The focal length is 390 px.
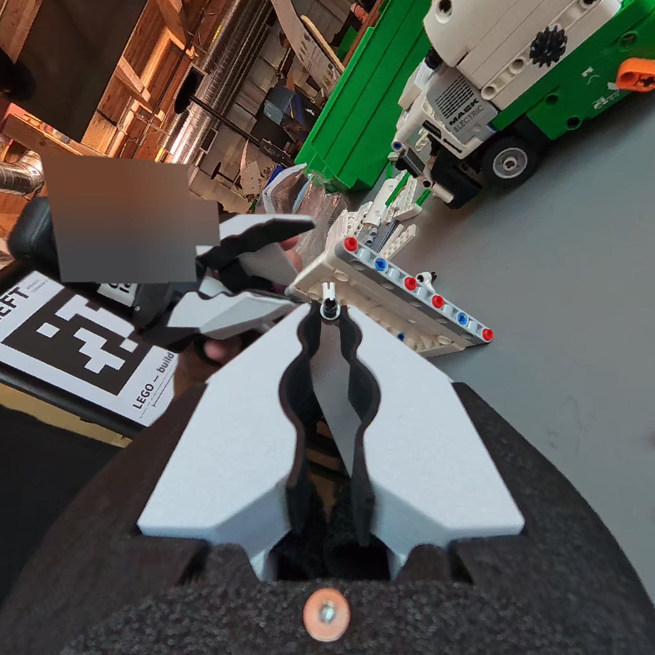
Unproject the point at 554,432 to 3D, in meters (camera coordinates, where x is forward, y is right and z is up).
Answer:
(0.133, 0.081, -0.038)

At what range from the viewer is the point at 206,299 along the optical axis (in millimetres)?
240

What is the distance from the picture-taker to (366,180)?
0.542 meters

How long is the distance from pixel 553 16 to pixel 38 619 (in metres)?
0.236

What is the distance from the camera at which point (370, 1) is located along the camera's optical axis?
4839 millimetres

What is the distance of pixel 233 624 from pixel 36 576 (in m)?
0.033

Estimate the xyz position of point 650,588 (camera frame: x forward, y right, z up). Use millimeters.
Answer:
(91, 80, -65)

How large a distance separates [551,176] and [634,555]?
0.607 ft

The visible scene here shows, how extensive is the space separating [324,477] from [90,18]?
4.256 meters

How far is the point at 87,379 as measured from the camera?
1.733ft

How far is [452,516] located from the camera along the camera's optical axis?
63 millimetres

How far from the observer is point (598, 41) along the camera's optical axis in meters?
0.162

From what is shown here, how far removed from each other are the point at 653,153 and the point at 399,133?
12.5 centimetres

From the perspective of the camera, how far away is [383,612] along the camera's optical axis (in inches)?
1.87

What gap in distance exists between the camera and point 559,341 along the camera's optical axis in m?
0.152

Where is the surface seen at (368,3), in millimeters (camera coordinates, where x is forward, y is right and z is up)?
(4840, 503, 3834)

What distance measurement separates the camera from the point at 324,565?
151 mm
